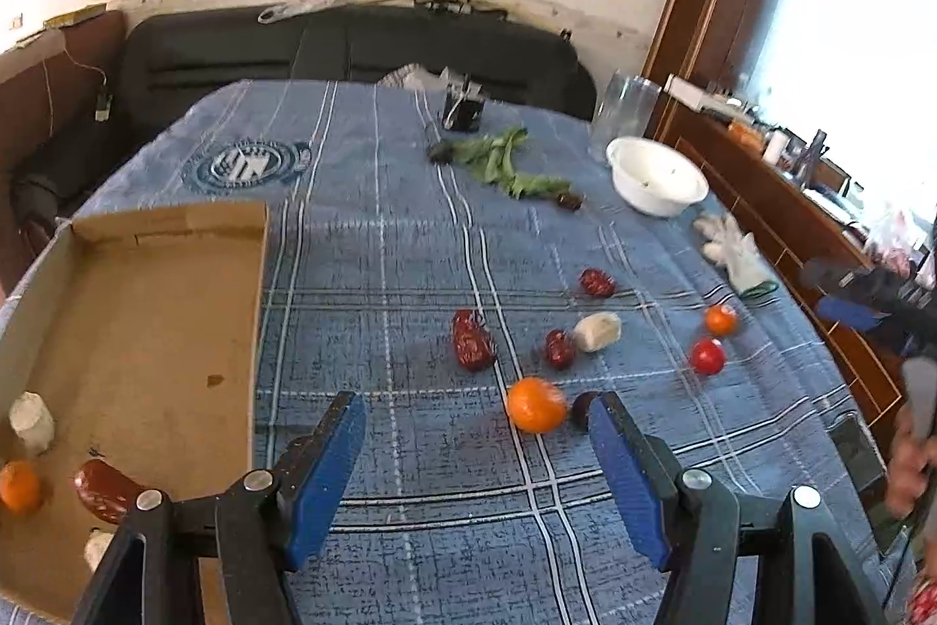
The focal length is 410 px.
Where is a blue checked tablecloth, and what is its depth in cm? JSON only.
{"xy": [454, 592], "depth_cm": 15.5}
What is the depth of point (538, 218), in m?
0.41
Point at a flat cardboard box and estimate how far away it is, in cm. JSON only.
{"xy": [150, 322], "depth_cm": 21.3}
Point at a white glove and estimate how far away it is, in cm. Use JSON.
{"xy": [734, 251], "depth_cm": 43.7}
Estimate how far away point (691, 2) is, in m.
1.02
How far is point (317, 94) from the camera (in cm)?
57.9
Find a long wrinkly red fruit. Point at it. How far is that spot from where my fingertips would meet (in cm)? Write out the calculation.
Where the fingertips would meet: pixel (477, 396), depth: about 13.1 cm
Long wrinkly red fruit: pixel (474, 340), depth: about 25.0 cm
Ahead = object depth - fingertip depth = 25.0 - 13.1 = 11.9 cm
Right of the fingertips: about -0.2 cm
Down from the fingertips: about -0.4 cm
Straight-line distance = sqrt(ahead^2 + right^2 + down^2) = sqrt(11.9^2 + (-0.2)^2 + (-0.4)^2) = 11.9 cm
